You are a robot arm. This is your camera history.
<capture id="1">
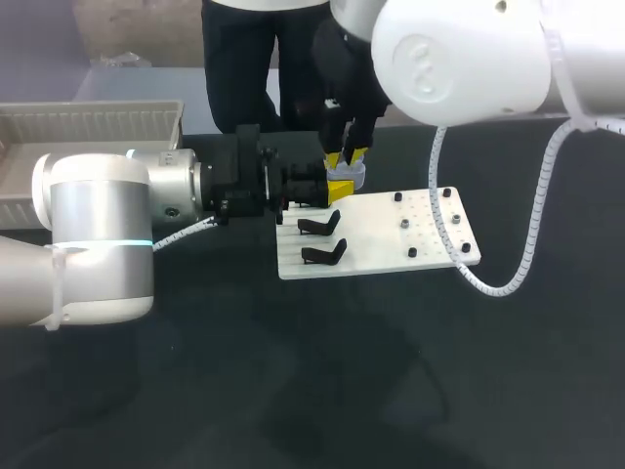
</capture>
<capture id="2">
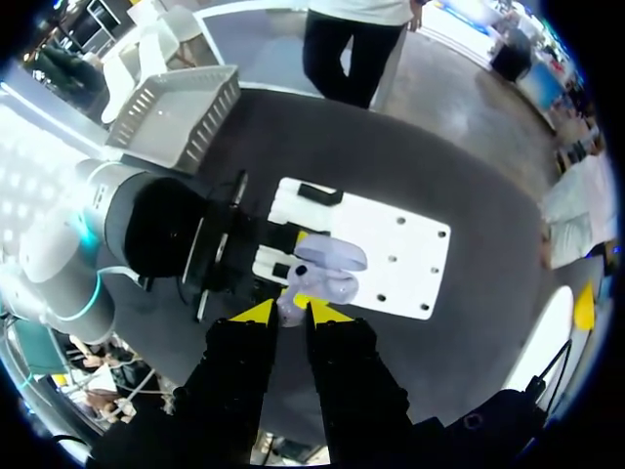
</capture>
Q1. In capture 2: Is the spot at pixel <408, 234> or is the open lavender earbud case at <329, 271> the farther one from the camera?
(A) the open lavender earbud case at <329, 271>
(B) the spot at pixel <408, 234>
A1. B

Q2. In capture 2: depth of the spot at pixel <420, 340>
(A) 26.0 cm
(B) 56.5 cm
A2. A

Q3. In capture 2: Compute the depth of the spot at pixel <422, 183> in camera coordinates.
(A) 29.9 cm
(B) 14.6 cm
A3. A

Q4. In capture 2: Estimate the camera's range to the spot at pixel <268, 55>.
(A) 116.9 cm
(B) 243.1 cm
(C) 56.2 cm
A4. A

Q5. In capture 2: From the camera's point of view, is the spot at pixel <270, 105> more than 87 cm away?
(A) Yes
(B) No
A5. B

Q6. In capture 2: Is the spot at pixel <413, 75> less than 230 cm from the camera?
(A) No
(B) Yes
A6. B

